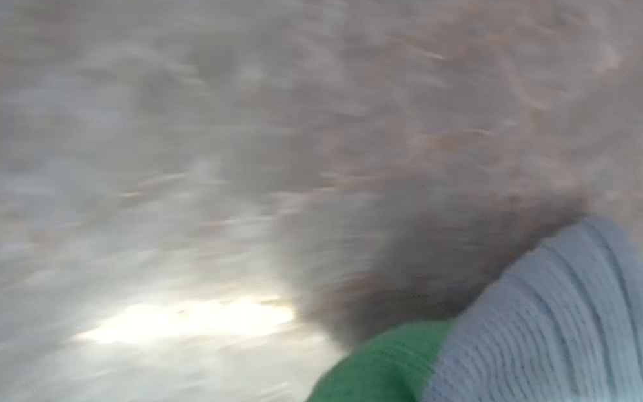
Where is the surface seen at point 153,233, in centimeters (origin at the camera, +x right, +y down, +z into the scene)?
(-3.7, 0.7, 11.3)

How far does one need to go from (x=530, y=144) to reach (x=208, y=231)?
3.08 inches

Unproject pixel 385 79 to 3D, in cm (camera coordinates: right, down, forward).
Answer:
(1.5, -2.5, 9.5)

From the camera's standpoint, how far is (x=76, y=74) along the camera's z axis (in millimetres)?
104

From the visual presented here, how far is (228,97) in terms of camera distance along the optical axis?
0.332 ft

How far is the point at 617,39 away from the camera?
0.09 m

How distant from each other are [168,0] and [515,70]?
0.241ft

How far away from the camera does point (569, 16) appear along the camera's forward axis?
8.6cm

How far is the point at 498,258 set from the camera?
0.343 ft

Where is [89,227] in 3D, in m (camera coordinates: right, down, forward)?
(-0.050, 0.006, 0.114)

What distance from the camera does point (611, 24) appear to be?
0.278 ft

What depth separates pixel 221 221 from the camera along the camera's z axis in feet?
0.36

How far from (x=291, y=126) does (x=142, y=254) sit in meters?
0.04

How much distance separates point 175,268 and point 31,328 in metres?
0.04

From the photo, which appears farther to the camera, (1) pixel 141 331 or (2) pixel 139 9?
(1) pixel 141 331

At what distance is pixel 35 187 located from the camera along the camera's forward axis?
4.43 inches

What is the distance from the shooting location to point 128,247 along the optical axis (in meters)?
0.12

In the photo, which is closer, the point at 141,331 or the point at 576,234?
the point at 576,234

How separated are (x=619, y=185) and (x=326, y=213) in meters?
0.07

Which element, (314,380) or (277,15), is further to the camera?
(314,380)

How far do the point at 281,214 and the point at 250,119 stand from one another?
2.2cm
